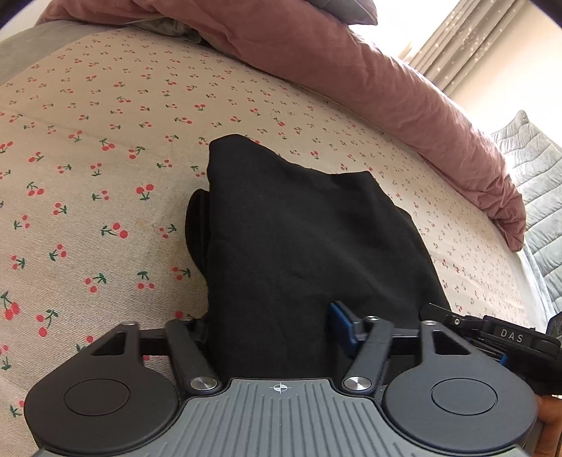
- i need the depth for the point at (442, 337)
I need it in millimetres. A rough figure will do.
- The image puts the point at (442, 337) at a depth of 78 millimeters.
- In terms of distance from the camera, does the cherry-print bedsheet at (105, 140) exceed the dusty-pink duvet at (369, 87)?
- No
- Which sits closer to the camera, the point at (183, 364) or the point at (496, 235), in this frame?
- The point at (183, 364) and the point at (496, 235) differ in depth, and the closer of them is the point at (183, 364).
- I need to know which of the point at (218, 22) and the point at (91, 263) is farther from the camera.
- When the point at (218, 22) and the point at (91, 263) are compared by camera distance, the farther is the point at (218, 22).
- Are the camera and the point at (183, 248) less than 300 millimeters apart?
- Yes
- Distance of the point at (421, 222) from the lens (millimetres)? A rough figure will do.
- The point at (421, 222) lies at roughly 360 millimeters from the camera.
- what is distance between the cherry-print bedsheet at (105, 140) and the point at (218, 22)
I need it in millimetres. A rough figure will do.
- The estimated distance from the point at (218, 22) to the cherry-print bedsheet at (105, 140) is 342 millimeters.
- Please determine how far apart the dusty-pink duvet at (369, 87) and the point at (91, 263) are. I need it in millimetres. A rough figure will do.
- The direct distance between the dusty-pink duvet at (369, 87) and the point at (91, 263) works out to 513 millimeters.
